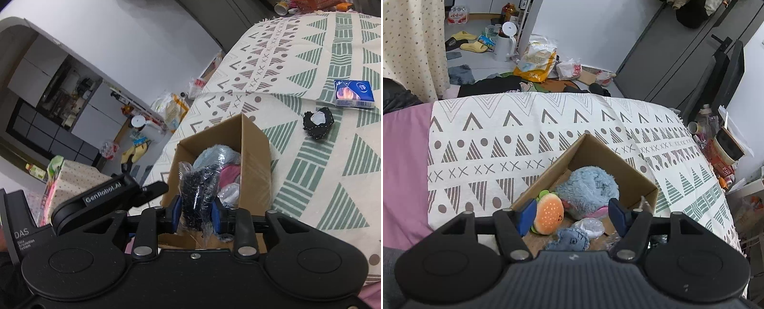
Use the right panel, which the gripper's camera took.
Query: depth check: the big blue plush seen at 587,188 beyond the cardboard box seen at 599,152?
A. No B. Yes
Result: A
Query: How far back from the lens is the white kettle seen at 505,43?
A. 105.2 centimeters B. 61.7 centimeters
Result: A
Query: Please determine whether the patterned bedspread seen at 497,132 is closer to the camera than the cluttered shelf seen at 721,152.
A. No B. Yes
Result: B
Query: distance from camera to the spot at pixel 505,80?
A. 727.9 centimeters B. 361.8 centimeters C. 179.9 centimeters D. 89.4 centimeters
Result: D
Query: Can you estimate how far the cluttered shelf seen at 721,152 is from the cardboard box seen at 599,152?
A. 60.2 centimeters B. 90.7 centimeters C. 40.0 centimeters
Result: A
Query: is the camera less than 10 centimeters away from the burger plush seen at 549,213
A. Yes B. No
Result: B
